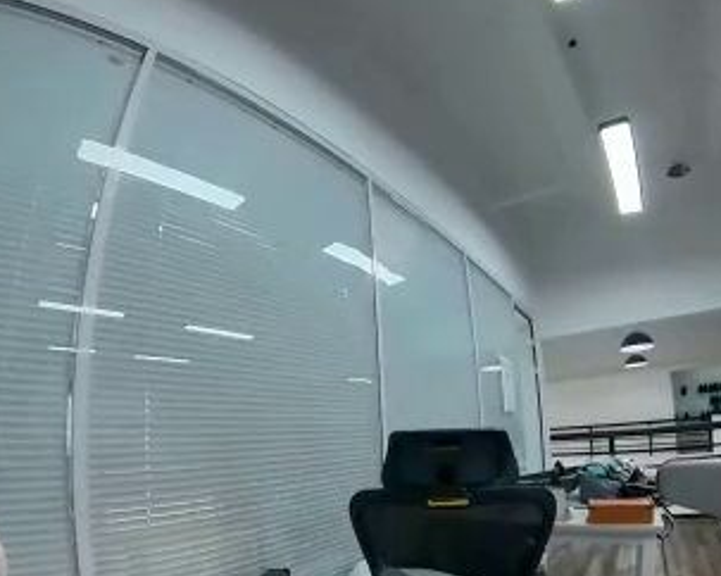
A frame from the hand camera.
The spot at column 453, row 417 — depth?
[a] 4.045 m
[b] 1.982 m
[b]

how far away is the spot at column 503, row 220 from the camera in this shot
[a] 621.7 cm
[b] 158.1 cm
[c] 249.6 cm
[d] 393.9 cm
[d]

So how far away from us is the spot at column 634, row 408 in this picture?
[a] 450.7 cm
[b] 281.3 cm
[a]

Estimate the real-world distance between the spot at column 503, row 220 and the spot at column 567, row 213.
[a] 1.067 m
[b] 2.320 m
[a]

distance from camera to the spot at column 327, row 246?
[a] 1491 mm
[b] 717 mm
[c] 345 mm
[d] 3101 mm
[a]

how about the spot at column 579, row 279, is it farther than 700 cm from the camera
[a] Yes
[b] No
[b]

